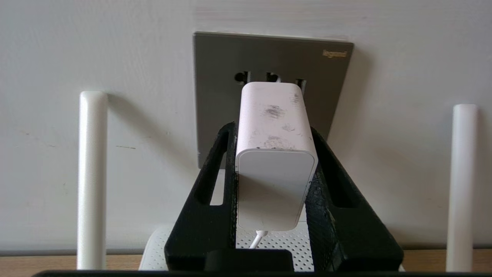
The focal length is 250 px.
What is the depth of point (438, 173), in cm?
20.6
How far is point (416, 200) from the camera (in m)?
0.221
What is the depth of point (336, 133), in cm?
17.6
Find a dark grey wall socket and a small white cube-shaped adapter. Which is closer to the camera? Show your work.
Dark grey wall socket: at (238, 59), depth ≈ 13.6 cm
Small white cube-shaped adapter: at (275, 150), depth ≈ 9.2 cm
Depths: 9.2 < 13.6
Closer to the camera: small white cube-shaped adapter
